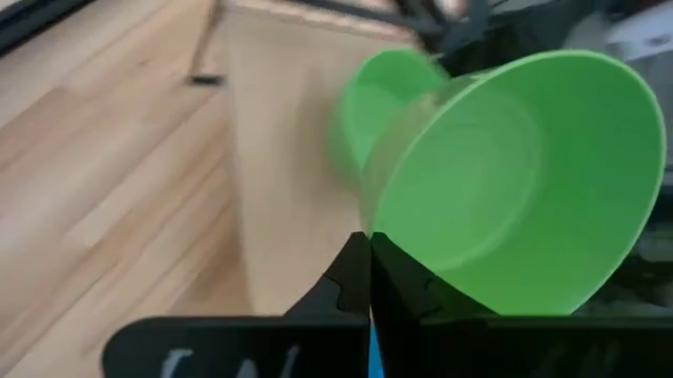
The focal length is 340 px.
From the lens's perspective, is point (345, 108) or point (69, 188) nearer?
point (345, 108)

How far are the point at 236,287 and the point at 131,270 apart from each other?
0.334ft

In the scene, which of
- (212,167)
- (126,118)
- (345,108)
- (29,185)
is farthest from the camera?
(212,167)

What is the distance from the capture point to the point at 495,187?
0.166 metres

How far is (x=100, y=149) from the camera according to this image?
309mm

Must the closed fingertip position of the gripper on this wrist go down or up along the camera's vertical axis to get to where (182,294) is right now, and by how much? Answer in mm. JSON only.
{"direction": "down", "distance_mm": 83}

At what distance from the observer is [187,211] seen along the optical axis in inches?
13.67

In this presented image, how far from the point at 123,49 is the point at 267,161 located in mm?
202

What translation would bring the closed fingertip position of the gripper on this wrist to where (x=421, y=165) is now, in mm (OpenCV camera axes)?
(25, -31, 38)

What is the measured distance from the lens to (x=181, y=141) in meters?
0.349

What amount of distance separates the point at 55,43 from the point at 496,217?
14.79 inches

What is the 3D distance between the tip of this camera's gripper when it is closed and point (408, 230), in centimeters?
5.1

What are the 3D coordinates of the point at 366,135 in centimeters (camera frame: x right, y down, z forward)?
(2.2, -4.5, 27.3)

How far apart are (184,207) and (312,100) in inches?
7.05

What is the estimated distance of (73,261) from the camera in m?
0.293

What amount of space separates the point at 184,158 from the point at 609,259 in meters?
0.350

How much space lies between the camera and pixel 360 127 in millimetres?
269

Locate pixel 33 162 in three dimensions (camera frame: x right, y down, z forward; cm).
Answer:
(-25.6, -2.5, 28.2)

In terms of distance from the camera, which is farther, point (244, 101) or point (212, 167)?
point (212, 167)

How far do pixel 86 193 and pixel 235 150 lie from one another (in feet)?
0.551

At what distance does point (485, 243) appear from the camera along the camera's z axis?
0.174 metres

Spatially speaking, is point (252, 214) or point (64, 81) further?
point (64, 81)

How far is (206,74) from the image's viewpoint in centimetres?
36.2

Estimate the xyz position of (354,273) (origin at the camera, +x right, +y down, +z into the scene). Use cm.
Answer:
(0.4, 1.8, 7.7)

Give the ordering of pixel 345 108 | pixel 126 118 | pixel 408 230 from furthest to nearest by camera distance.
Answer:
pixel 126 118, pixel 345 108, pixel 408 230

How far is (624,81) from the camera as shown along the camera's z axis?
118 millimetres

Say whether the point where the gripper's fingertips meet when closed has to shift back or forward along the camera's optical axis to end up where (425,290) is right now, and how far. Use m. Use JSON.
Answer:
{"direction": "back", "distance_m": 0.041}
